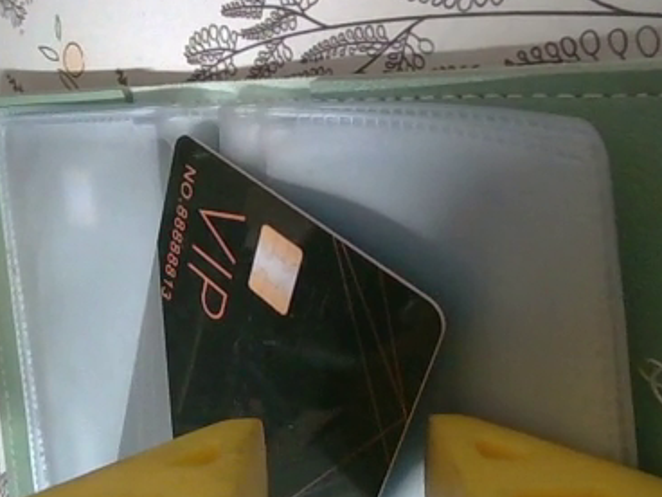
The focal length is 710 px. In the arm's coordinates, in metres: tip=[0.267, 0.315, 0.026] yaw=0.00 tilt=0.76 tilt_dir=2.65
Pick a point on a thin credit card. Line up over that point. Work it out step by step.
Thin credit card: at (290, 334)
Spot straight below the gripper: (364, 438)
Error right in the picture ≈ -0.014 m
Error up in the picture ≈ 0.013 m
Picture right, in the arm's axes = (cos(yaw), sin(yaw)) = (cos(0.00), sin(0.00)) = (1.000, 0.000)
Picture up, in the arm's axes = (-sin(yaw), cos(yaw)) = (0.000, 1.000)
Move = error right · picture right + error up · picture up = -0.014 · (1.000, 0.000) + 0.013 · (0.000, 1.000) = (-0.014, 0.013) m
Goal = tip + move = (0.267, 0.315) + (-0.014, 0.013) = (0.253, 0.328) m
Distance to move = √((-0.014)² + 0.013²) = 0.019 m
Lined up before moving (within 0.02 m)? 0.019 < 0.02, so yes
